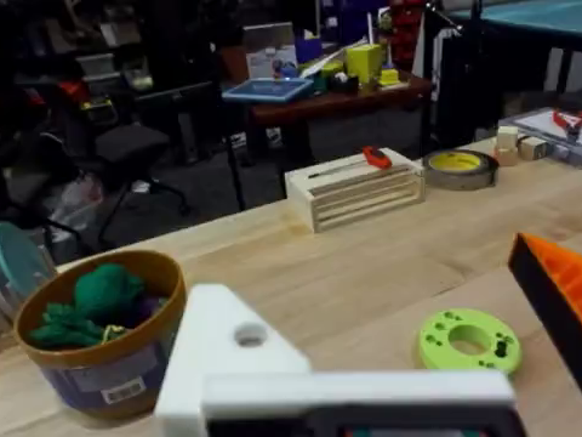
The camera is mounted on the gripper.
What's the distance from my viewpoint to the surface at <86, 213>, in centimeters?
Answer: 261.5cm
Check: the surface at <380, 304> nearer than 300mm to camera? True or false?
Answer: false
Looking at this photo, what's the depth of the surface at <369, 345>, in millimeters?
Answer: 433mm
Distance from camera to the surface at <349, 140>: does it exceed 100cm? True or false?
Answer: true
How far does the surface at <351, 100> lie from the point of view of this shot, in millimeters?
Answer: 1554mm
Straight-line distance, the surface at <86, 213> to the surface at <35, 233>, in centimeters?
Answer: 32.0cm
